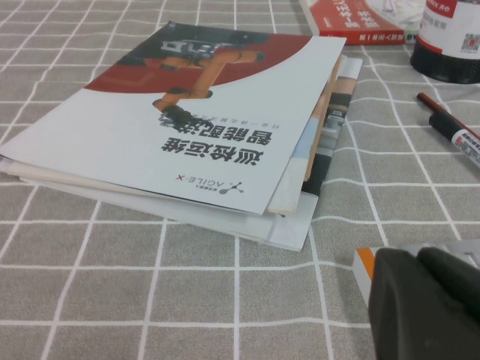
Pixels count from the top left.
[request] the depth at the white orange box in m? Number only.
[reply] 0.266
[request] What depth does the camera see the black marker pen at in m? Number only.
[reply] 0.366
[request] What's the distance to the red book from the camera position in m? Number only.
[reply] 0.541
